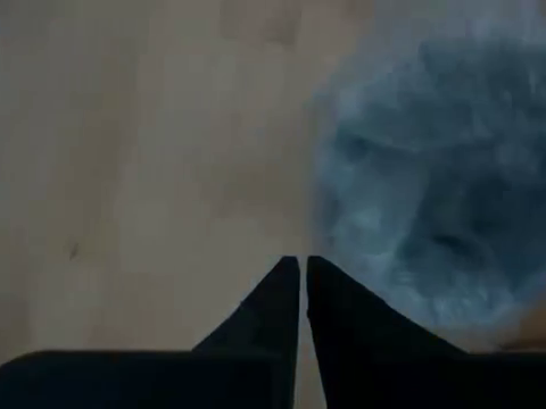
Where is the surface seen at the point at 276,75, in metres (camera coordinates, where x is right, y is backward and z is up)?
(0.002, -0.208, 0.073)

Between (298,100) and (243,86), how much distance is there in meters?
0.03

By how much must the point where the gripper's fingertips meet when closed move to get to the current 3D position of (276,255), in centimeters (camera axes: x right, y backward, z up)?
(-0.6, -11.7, -1.2)

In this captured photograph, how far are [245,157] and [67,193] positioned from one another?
0.11 metres

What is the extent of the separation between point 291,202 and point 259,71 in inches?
3.05

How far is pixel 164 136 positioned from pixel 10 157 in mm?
100

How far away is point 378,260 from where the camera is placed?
0.733 feet

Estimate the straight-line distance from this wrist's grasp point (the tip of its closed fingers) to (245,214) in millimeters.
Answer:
118

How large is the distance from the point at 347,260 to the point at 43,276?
19.7cm

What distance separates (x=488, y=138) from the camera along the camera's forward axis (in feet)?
0.68

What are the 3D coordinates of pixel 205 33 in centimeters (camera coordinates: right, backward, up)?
(-3.8, -20.7, 9.6)

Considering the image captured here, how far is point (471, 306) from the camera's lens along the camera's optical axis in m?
0.23

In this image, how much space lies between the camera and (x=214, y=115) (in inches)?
8.43

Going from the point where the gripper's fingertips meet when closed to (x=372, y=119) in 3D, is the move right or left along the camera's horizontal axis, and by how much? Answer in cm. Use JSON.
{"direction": "right", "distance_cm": 4.7}

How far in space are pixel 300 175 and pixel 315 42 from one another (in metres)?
0.07

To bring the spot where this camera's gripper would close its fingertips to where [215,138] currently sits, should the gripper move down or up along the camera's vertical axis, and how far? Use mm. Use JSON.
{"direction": "up", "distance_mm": 58}

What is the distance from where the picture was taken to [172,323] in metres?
0.24

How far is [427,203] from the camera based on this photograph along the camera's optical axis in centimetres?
21.6

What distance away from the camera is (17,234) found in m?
0.23

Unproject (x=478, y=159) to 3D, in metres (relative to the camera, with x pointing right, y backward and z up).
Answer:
(0.116, -0.210, 0.025)

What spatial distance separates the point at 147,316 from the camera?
0.785 feet

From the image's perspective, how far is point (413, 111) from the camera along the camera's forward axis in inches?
8.17
